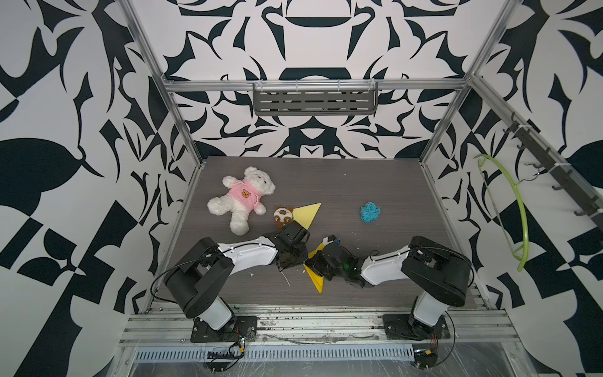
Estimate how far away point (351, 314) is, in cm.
78.7
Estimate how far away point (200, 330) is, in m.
0.741
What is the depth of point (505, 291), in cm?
79.0
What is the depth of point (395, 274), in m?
0.556
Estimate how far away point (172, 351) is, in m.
0.713
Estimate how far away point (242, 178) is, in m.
1.036
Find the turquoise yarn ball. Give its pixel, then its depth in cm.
(369, 213), 99.9 cm
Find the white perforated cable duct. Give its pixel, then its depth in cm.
(140, 354), 71.1 cm
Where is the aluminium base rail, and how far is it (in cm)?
(277, 326), 76.3 cm
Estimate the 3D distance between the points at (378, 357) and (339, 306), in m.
0.174
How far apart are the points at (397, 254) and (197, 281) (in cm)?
42.8
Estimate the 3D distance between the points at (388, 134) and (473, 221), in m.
0.515
